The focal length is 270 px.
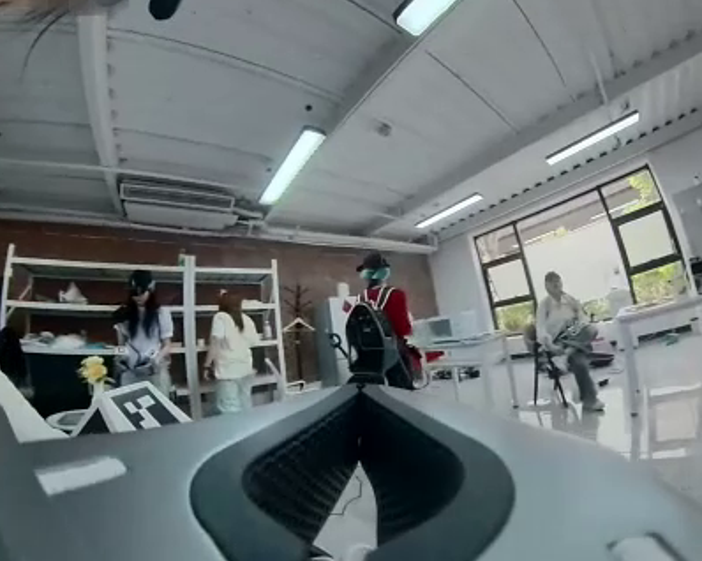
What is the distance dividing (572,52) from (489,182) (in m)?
2.360

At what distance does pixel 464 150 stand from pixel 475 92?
947 mm

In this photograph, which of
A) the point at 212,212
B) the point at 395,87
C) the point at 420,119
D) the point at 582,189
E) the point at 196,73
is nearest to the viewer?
the point at 196,73

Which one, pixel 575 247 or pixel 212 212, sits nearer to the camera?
pixel 212 212

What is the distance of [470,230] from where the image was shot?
16.096 ft

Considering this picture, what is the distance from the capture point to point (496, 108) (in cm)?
210.2

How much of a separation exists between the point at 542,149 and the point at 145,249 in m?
5.375

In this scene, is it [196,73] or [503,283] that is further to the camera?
[503,283]

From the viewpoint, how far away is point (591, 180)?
323.6 cm

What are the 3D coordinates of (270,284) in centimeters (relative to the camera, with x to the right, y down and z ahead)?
(-104.8, 6.5, 343.6)

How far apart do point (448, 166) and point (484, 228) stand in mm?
2216

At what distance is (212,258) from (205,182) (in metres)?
1.207

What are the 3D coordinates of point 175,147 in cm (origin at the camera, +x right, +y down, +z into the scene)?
(-174.2, -126.4, 218.3)

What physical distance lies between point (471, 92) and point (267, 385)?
3975 mm

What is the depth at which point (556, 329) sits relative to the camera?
2.058m

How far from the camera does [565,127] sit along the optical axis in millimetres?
2059

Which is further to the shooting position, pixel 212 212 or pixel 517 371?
pixel 517 371

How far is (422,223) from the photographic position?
13.340 ft

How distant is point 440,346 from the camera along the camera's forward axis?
245.2 centimetres

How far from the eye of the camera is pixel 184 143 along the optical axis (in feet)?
7.120

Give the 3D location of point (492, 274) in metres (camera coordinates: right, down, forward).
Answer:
(2.777, -0.088, 4.833)

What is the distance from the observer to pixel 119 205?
2580 millimetres

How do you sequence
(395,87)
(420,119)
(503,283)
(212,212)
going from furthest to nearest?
(503,283) > (212,212) > (420,119) > (395,87)
